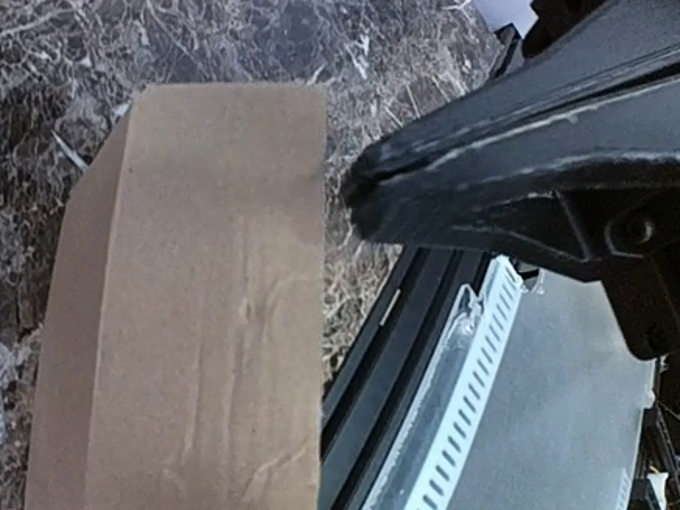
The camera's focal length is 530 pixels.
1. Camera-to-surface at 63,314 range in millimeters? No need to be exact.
149
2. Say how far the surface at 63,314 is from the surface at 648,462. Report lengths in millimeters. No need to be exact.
782
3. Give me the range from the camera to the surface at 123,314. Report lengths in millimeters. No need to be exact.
110
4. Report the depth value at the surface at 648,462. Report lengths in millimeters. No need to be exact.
647
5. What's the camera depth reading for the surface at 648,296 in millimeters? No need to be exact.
117
